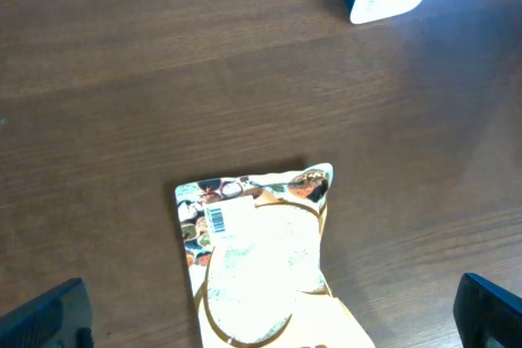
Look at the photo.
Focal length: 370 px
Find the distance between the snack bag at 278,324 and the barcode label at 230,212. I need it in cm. around 11.4 centimetres
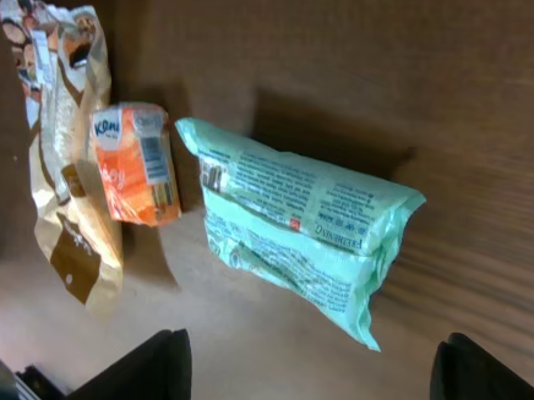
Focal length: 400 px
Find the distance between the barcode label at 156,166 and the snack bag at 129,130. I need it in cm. around 2.6 centimetres
